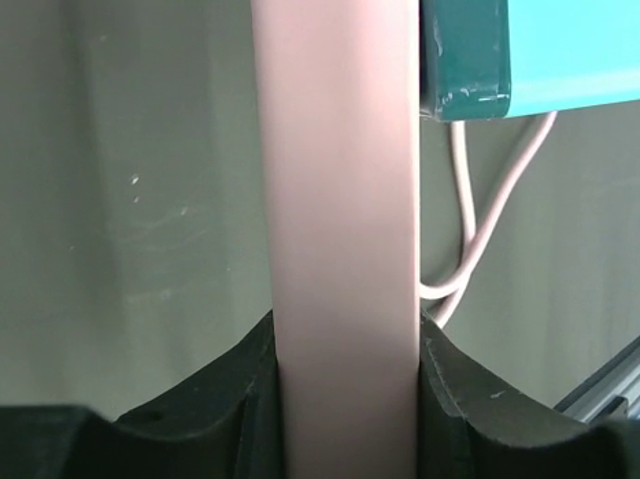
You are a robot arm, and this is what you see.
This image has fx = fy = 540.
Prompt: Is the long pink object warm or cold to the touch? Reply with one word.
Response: Unknown

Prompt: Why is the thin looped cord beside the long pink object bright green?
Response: The cord isn't green; it's a pale pink.

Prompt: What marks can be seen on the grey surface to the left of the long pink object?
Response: Small white specks and faint scuffs

Prompt: Estimate the distance that separates the teal rectangular adapter @ (572, 21) and the long pink plastic power strip @ (339, 192). Give it in inches.
Response: 1.8 inches

Prompt: What's the depth of the surface at (447, 34) in this frame, in inches?
Response: 3.3 inches

Prompt: Straight-line distance, the surface at (128, 93) to the surface at (447, 34), in inches?
Response: 4.9 inches

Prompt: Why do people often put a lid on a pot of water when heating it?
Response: A lid traps heat and steam, so the water boils sooner.

